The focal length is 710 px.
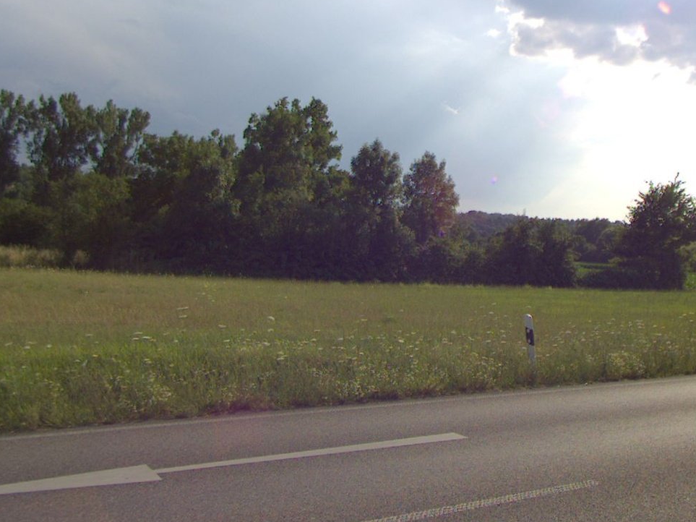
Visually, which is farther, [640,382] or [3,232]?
[3,232]

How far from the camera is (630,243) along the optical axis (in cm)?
5913

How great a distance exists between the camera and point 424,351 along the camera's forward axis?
1082 cm

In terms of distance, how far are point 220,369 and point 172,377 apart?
82 cm

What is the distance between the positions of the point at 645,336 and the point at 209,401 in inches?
421

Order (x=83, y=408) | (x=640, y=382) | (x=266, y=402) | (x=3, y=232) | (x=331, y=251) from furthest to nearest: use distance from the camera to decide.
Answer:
(x=3, y=232), (x=331, y=251), (x=640, y=382), (x=266, y=402), (x=83, y=408)

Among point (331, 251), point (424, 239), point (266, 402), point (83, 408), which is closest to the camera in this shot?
point (83, 408)

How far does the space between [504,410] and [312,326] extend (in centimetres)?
573

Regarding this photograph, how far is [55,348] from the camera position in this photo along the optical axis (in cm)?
901

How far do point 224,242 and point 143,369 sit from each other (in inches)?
1473

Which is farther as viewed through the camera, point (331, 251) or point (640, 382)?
point (331, 251)

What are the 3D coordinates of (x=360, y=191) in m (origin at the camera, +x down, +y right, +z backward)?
(-4.76, 0.92, -51.11)

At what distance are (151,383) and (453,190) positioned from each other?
1924 inches

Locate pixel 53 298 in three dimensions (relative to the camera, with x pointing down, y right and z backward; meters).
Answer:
(0.71, -5.81, -14.36)

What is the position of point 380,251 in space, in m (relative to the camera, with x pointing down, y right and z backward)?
(-0.63, 2.35, -49.82)

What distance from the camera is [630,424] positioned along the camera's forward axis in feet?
23.9

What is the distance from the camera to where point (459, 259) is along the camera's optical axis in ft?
174

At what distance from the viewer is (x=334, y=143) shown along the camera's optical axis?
62.3 m

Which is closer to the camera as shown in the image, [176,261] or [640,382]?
[640,382]

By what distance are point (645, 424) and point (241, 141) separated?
48.3m

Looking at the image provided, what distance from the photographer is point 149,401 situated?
7.95 meters

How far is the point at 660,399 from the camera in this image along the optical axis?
884cm

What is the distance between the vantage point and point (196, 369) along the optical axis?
28.5ft
